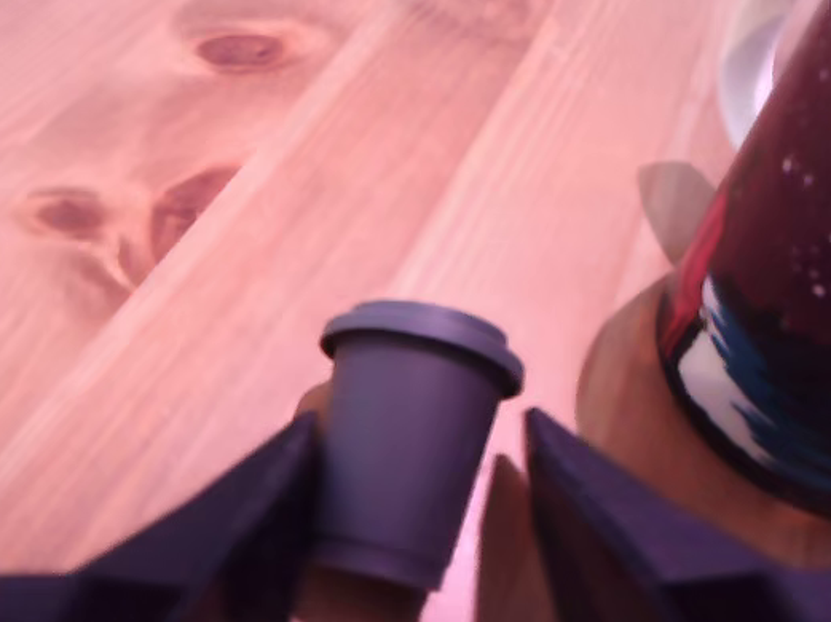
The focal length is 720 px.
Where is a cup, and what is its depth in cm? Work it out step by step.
Pixel: (421, 378)
Edges: (367, 574), (435, 307)
Size in pixels = √((435 - 367)² + (574 - 307)²) = 276 px
True size ≈ 4.1 cm
Distance = focal length · true size / size in pixels = 720 · 4.1 / 276 = 10.7 cm
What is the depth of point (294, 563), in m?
0.109
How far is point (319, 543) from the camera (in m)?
0.109
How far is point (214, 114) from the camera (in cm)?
18.2
